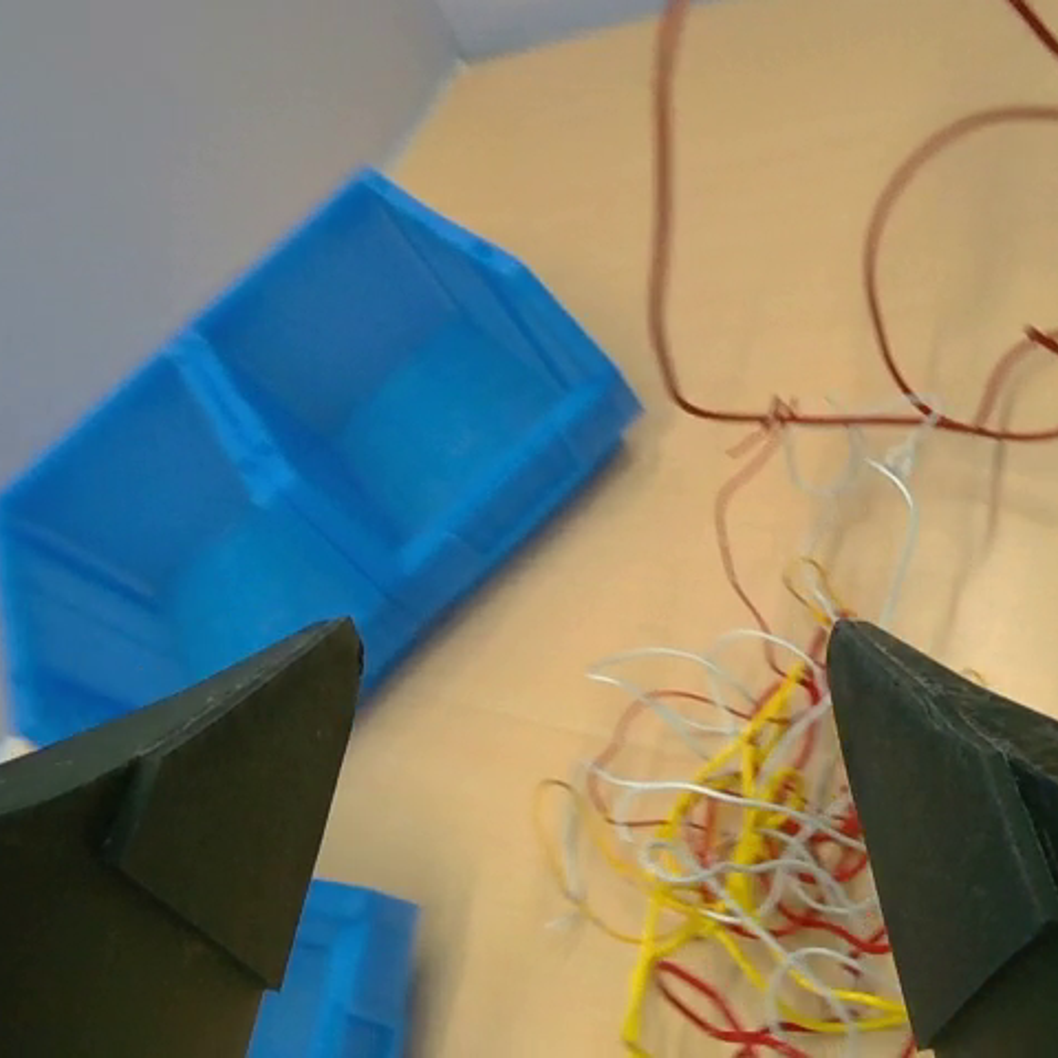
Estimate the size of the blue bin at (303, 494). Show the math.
Actual size ≈ 29.5 cm
Opposite edges: (26, 735), (533, 278)
Size in pixels = √((533 − 26)² + (735 − 278)²) = 683 px
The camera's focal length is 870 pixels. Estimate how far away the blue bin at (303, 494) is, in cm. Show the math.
Depth = focal length × actual size / size in pixels = 870 × 29.5 / 683 = 37.6 cm
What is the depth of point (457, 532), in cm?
40.4
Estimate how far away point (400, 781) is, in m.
0.40
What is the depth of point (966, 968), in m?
0.09
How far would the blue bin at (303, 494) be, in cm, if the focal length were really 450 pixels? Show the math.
Depth = focal length × actual size / size in pixels = 450 × 29.5 / 683 = 19.4 cm
